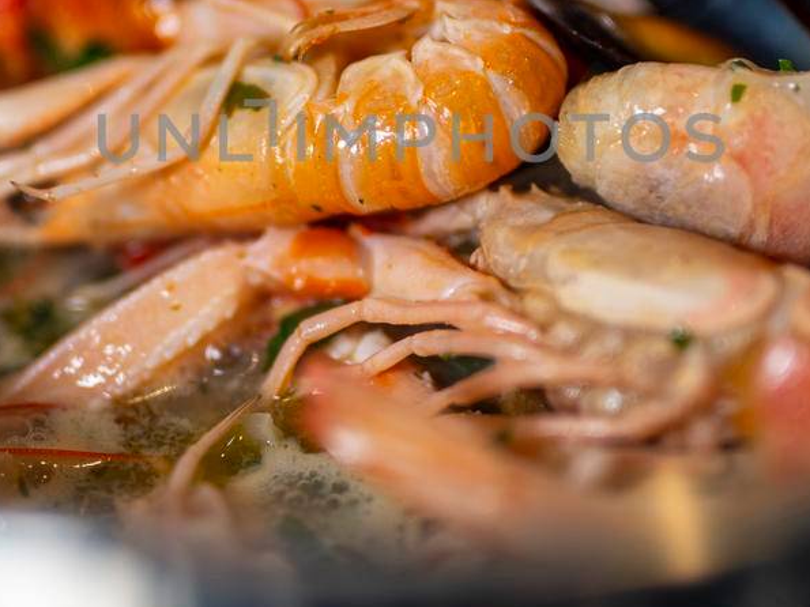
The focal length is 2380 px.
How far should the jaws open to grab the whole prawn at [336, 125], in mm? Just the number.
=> 27
